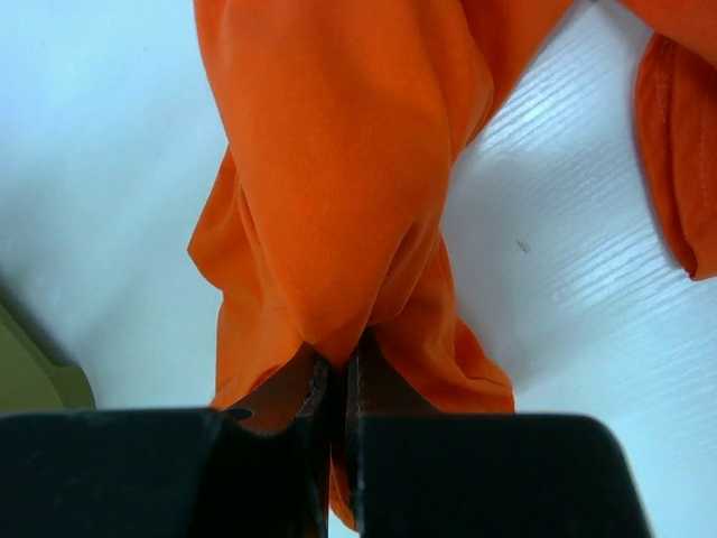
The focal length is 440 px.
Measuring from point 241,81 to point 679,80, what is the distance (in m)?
0.160

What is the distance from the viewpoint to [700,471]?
19.9cm

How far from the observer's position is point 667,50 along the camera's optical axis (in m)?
0.166

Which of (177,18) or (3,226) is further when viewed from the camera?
(3,226)

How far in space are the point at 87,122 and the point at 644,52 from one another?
0.929 ft

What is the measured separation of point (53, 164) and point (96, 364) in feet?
0.432

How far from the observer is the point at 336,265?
111 mm

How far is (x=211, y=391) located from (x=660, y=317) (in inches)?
9.57

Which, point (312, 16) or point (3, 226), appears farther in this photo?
point (3, 226)

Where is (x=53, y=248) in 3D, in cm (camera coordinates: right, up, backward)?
(-19.9, 1.6, -28.4)

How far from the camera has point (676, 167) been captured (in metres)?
0.171

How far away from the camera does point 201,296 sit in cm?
25.9

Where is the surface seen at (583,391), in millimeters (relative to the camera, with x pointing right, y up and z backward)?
(105, -56, -207)

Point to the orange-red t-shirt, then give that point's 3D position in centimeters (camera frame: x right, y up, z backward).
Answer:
(337,168), at (-0.6, 2.7, -11.6)

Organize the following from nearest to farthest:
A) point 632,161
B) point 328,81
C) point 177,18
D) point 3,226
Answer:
point 328,81, point 632,161, point 177,18, point 3,226

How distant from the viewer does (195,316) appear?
26.3cm

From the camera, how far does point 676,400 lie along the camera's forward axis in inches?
7.73

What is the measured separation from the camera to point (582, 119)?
18.4 cm
